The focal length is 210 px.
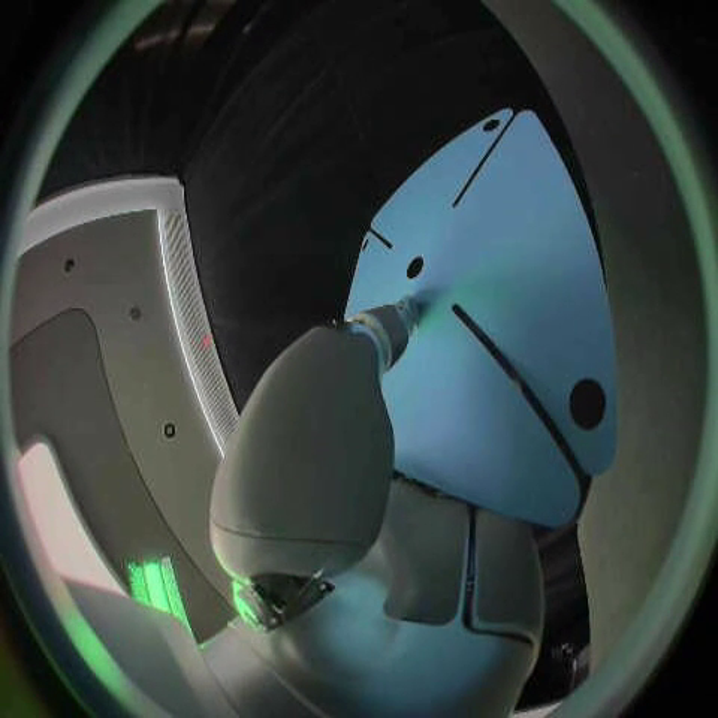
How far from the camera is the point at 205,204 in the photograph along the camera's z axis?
2.454 feet

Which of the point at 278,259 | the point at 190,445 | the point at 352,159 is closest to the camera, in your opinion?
the point at 352,159

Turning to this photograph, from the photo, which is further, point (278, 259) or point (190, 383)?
point (190, 383)

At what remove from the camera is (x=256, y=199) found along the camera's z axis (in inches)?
24.33

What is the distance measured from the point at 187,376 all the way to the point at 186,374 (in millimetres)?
12

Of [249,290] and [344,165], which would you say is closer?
[344,165]

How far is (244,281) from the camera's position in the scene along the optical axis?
0.773m

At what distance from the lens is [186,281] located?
0.912m

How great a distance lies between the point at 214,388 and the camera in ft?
3.619

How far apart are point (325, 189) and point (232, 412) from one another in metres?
1.246

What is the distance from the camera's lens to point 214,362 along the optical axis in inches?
43.11

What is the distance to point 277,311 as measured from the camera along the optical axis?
74.2cm

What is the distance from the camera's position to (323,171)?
1.629ft

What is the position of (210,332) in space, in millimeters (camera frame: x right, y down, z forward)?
(-977, -134, 1057)

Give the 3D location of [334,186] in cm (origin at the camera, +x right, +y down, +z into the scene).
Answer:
(-9.0, -40.0, 50.2)

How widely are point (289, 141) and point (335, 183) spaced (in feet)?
0.788

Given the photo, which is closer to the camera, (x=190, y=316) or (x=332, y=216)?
(x=332, y=216)

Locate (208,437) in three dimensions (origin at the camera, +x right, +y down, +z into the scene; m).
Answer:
(-1.029, 0.411, 1.066)

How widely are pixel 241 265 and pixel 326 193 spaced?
488 millimetres

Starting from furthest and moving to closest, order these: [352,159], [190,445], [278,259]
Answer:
1. [190,445]
2. [278,259]
3. [352,159]

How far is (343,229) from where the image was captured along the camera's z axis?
0.536m

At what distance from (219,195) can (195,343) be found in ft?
2.369

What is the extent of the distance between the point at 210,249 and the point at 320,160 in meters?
0.762
